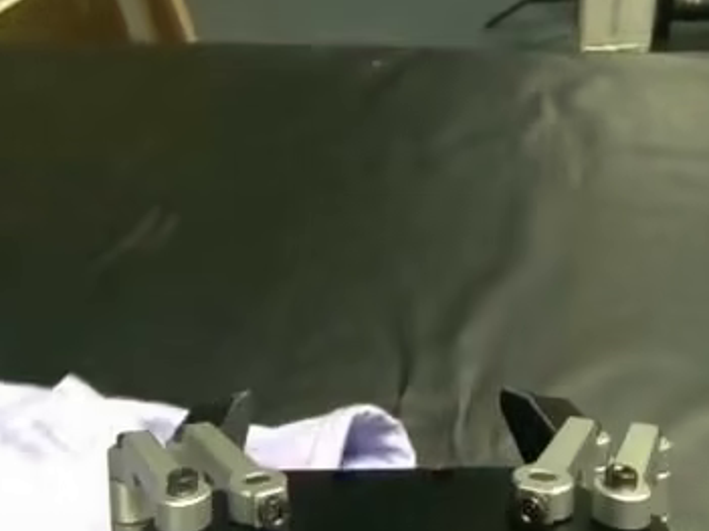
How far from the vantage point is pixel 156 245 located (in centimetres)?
39.3

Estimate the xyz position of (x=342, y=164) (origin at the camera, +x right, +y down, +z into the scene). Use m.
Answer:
(-0.008, -0.065, 0.427)

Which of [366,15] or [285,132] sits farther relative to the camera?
[366,15]

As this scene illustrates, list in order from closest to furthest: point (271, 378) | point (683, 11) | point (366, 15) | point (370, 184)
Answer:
point (271, 378) < point (370, 184) < point (683, 11) < point (366, 15)

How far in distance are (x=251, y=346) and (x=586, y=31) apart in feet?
3.422

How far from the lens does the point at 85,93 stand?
1.813 feet

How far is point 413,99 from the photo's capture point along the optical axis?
47.1cm

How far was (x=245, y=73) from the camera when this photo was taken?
0.535 meters

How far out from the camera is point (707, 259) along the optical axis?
0.325 meters

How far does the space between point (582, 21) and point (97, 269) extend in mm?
1027

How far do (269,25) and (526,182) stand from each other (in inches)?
98.76

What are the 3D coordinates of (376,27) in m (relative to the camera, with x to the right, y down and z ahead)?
(0.084, -0.906, 2.504)

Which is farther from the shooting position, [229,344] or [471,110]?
[471,110]

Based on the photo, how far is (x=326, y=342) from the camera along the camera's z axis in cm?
32.1

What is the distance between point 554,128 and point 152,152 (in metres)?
0.276

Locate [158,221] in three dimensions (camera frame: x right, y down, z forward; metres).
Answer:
(-0.121, -0.028, 0.409)

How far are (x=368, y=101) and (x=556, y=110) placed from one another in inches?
5.14

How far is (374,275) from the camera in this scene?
349 mm

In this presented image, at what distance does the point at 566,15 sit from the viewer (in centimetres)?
232.1

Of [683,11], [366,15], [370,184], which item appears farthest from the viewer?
[366,15]

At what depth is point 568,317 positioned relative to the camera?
0.311 metres

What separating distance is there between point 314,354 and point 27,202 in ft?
0.836

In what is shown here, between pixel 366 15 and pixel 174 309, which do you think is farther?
pixel 366 15
